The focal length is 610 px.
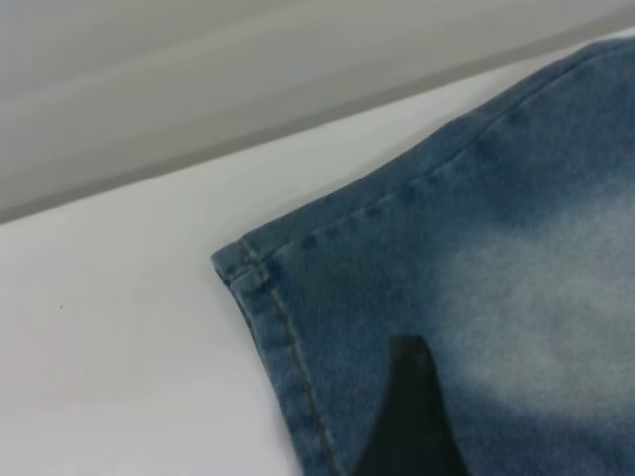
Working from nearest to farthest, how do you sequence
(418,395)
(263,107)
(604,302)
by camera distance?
(418,395)
(604,302)
(263,107)

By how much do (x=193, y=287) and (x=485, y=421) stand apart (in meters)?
0.15

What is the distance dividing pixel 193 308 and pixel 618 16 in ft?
0.97

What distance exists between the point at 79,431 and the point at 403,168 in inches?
8.16

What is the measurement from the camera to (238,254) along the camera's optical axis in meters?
0.31

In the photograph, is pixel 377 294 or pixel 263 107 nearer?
pixel 377 294

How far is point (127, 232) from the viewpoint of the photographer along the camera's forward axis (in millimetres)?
327

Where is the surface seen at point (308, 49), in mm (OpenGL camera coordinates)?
(-10, 120, -373)

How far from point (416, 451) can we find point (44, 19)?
0.964 ft

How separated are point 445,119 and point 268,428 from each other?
188 mm

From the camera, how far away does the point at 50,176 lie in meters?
0.36

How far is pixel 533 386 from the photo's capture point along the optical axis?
27.2cm

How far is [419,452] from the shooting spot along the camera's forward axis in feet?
0.28

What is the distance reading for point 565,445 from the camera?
263 millimetres

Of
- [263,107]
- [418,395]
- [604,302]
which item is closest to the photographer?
[418,395]

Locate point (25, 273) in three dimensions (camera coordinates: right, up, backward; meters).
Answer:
(-0.157, -0.015, -0.323)

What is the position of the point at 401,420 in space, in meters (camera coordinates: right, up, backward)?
(0.012, -0.027, -0.092)

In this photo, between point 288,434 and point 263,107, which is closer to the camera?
point 288,434

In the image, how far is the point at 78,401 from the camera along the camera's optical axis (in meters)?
0.30

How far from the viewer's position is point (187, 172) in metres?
0.34

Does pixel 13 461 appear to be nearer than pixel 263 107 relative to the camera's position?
Yes

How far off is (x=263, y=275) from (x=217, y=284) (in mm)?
25

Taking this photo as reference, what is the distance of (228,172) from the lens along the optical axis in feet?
1.10
